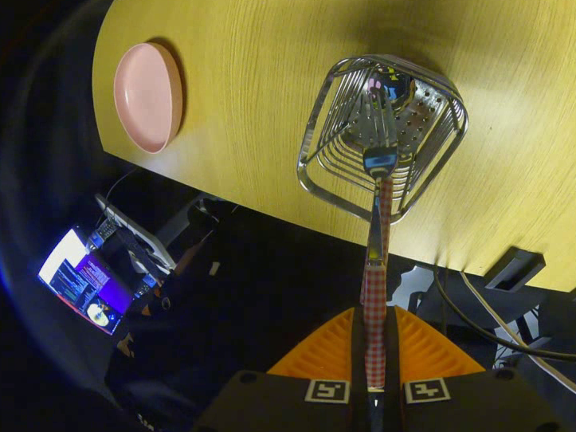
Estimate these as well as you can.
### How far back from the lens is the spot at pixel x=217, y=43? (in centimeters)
That's 22.7 centimeters.

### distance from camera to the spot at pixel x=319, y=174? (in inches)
Roughly 11.3 inches from the viewpoint.

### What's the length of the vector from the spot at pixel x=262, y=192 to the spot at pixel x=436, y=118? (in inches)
roughly 9.7 inches

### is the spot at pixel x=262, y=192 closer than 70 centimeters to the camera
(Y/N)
Y

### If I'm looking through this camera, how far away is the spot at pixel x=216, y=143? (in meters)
Close to 0.337 meters.

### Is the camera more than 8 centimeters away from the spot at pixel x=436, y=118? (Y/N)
Y

